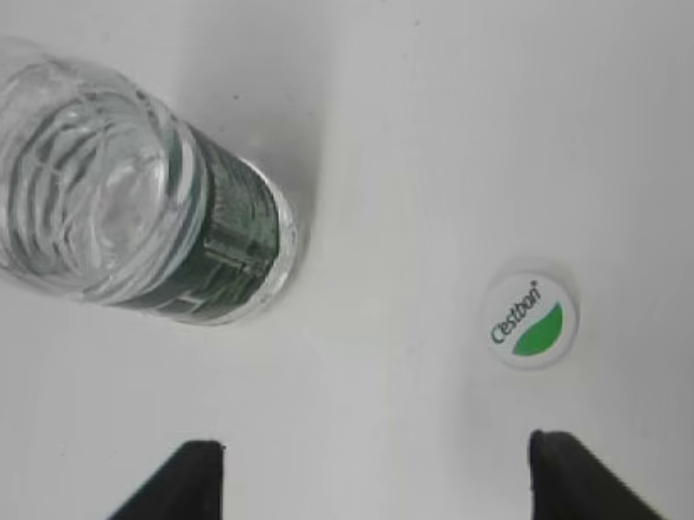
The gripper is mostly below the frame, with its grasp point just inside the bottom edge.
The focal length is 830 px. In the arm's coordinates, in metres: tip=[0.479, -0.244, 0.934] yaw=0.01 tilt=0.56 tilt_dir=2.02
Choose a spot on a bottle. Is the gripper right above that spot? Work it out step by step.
Bottle: pixel (51, 171)
Where the gripper would land: (489, 442)
Gap right in the image ≈ -0.078 m
Gap up in the image ≈ 0.064 m
Image right, in the arm's axes = (cos(yaw), sin(yaw)) = (cos(0.01), sin(0.01)) = (1.000, 0.010)
Image up, in the arm's axes = (-sin(yaw), cos(yaw)) = (-0.010, 1.000)
Move = gap right × image right + gap up × image up = -0.078 × (1.000, 0.010) + 0.064 × (-0.010, 1.000) = (-0.079, 0.063) m
Target = tip + move = (0.479, -0.244) + (-0.079, 0.063) = (0.400, -0.181) m
Distance to move = √((-0.079)² + 0.063²) = 0.101 m
Lined up (within 0.02 m)? 0.101 ≥ 0.02, so no
